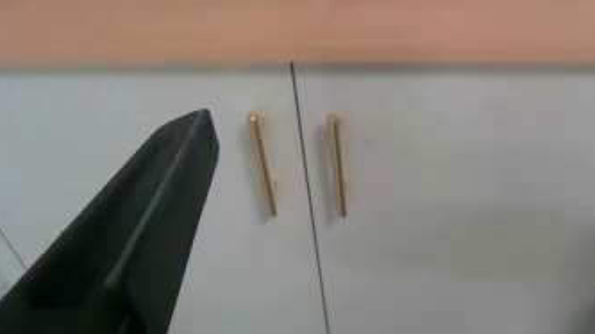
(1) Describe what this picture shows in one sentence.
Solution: A dark gripper finger is in front of a closed white cabinet with two gold-colored handles, beneath a light wood-toned edge.
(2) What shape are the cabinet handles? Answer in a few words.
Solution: Straight, slender bars
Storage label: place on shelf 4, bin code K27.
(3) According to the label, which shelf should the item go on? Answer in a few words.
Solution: Shelf 4
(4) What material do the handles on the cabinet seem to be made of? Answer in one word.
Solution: Metal
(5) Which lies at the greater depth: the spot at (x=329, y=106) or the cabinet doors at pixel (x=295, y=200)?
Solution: The cabinet doors at pixel (x=295, y=200).
